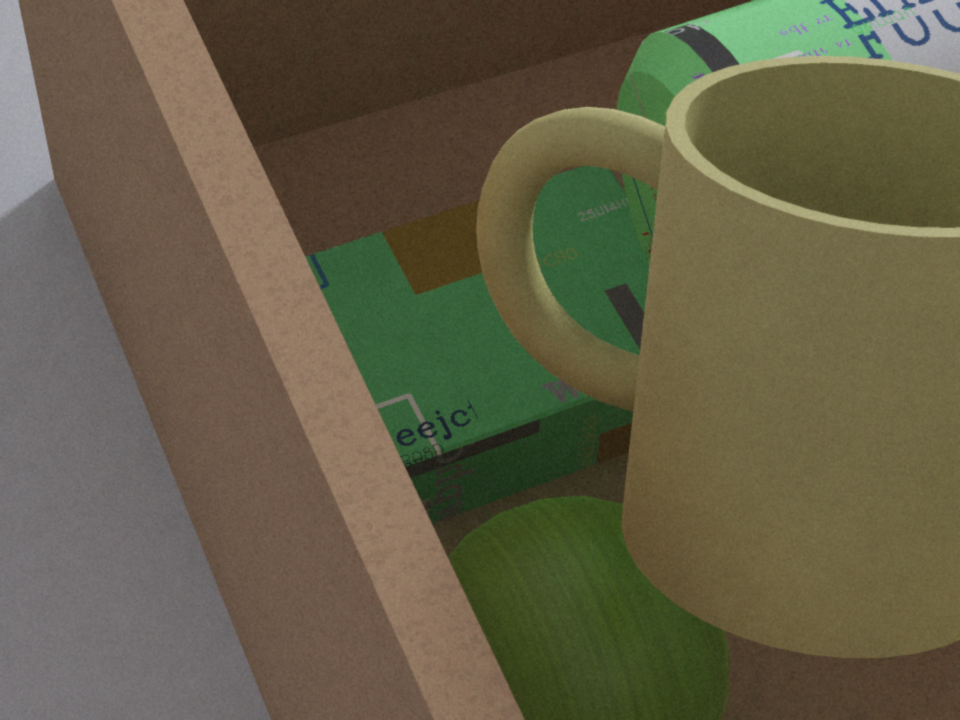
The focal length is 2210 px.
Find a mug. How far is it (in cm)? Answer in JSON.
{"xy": [775, 344], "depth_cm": 33.3}
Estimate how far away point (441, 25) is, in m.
0.575
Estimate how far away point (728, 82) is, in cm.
36.7
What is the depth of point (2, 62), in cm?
60.3
